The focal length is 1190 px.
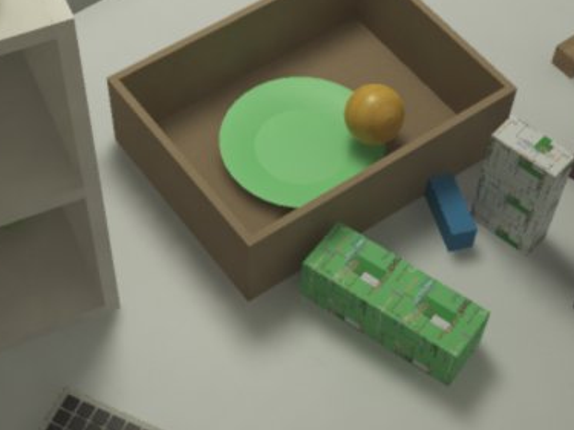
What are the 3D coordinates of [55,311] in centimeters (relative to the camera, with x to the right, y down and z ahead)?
(-26.7, 11.2, 137.6)

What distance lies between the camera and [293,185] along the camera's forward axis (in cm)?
150.0

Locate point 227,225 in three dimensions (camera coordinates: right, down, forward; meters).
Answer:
(-0.067, 0.012, 1.340)

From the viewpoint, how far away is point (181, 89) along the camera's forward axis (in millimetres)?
1541

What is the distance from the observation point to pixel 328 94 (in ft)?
5.180

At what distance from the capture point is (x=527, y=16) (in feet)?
5.559

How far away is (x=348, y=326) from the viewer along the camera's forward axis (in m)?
1.398

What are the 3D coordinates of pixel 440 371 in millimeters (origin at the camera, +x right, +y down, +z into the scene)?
(171, 175, 1342)

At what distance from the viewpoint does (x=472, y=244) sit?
146.1 cm

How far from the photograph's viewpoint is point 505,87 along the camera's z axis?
145.7cm

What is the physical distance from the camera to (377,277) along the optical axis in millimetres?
1355

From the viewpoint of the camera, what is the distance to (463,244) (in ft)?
4.773
